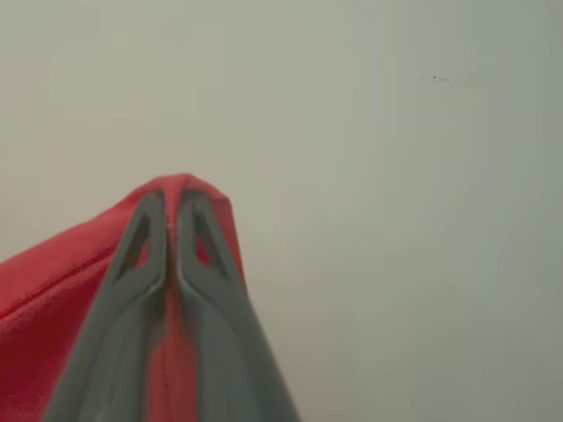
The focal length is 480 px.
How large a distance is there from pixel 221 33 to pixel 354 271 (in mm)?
176

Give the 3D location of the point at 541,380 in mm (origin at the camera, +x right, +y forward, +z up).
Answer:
(156, 324, -103)

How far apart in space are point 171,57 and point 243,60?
0.158 feet

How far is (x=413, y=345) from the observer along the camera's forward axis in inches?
13.01

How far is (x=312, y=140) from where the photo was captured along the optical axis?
12.39 inches

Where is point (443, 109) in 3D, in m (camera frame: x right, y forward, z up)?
(0.094, 0.304, 0.060)

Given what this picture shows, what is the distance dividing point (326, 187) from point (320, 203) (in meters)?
0.012

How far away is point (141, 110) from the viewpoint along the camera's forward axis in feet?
1.050

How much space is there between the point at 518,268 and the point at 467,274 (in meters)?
0.028

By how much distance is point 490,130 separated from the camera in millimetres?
303

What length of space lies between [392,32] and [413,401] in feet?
0.770

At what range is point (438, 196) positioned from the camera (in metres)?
0.314

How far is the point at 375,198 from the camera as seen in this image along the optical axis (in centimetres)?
31.8

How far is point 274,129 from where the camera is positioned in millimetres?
315

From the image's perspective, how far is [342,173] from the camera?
12.50 inches

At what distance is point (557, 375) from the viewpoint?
1.057ft

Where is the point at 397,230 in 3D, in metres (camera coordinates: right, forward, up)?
(0.071, 0.321, -0.012)

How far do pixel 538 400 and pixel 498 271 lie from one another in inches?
3.37
